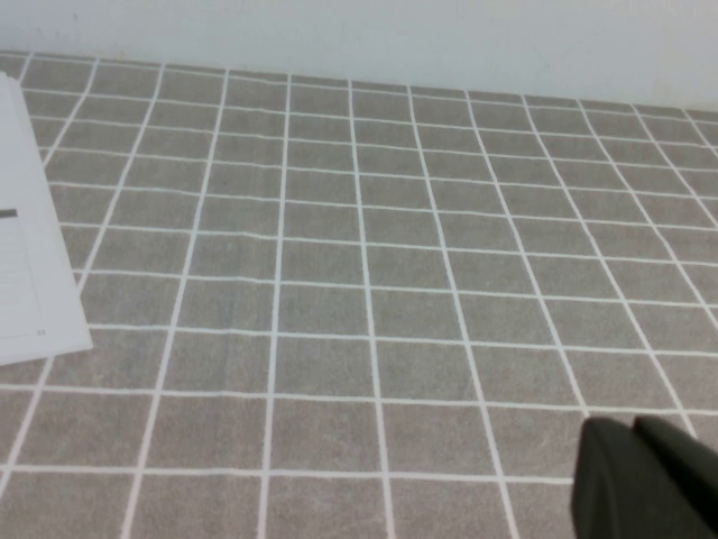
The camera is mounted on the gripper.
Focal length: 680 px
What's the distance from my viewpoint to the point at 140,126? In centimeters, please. Roughly 46.4 centimeters.
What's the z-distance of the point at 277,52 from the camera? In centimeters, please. Close to 54.2 centimeters.
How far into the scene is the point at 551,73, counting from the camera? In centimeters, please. It's about 57.6 centimeters away.
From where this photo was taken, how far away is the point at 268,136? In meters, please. Roughly 0.478 meters.
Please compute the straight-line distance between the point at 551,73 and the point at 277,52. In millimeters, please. 229 millimeters
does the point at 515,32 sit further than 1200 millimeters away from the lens No
